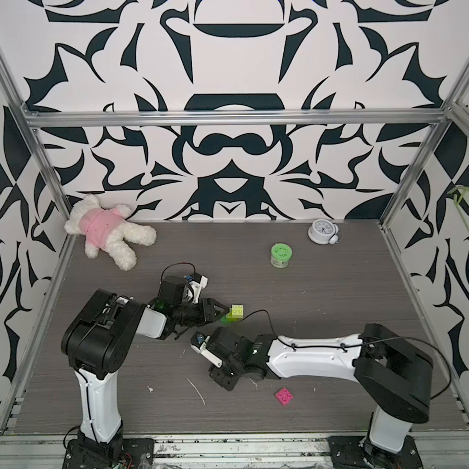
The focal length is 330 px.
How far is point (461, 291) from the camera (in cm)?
90.3
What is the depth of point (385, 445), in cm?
62.6
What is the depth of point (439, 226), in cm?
98.8
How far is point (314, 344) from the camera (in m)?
0.563
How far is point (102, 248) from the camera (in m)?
1.090
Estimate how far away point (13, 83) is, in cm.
87.6
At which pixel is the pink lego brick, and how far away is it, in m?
(283, 396), 0.821 m
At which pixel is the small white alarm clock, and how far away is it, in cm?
(324, 231), 115.6 cm
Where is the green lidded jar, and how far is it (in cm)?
(281, 253), 108.0 cm
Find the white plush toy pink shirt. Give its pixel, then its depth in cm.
(102, 228), 108.0 cm
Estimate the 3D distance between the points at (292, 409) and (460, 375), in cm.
49.9
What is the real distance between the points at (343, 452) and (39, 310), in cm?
94.8
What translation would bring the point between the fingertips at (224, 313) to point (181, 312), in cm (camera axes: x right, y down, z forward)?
-11.5, -2.1, -10.9
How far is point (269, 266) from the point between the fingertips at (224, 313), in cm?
24.8
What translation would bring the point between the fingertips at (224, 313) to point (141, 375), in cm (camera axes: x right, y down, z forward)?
-22.2, 14.7, -9.0
